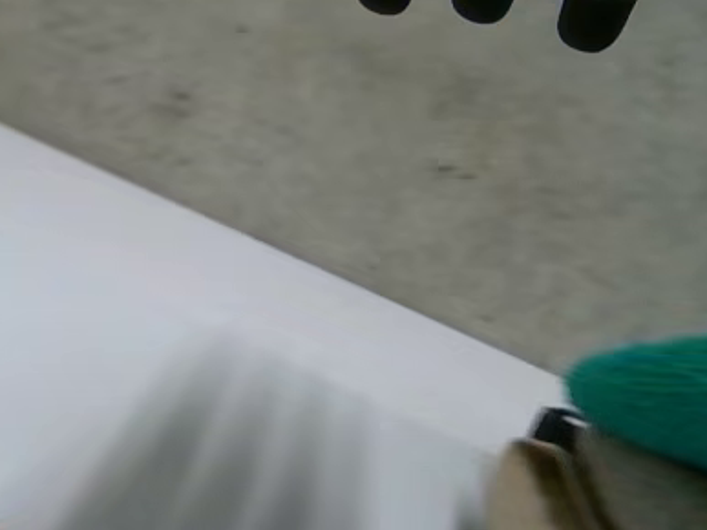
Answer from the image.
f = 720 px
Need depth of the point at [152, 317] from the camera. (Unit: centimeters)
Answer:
It's about 36.6 centimeters away.
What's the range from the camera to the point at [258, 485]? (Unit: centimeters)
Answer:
Depth: 28.1 centimeters.
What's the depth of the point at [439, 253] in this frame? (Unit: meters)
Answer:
About 0.556 meters.
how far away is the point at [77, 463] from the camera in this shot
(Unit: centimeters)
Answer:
I'd say 24.4 centimeters.
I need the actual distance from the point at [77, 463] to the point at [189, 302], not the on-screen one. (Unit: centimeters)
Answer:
Just about 16.4 centimeters.
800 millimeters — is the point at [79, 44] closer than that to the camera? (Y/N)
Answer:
Y
